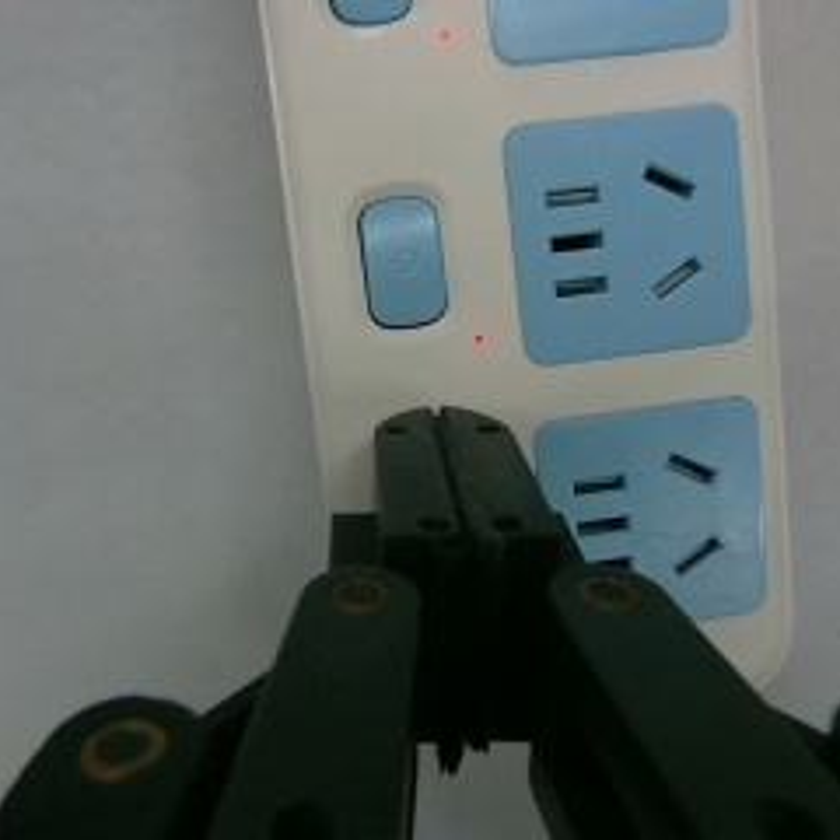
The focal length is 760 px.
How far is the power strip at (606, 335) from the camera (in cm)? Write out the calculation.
True size ≈ 7.3 cm
Edge pixels: (310, 352), (774, 326)
Size in the image = √((774 - 310)² + (352 - 326)²) = 465 px
Depth = focal length · true size / size in the image = 760 · 7.3 / 465 = 11.9 cm
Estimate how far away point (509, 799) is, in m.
0.15
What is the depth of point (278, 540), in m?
0.14
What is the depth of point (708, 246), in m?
0.12
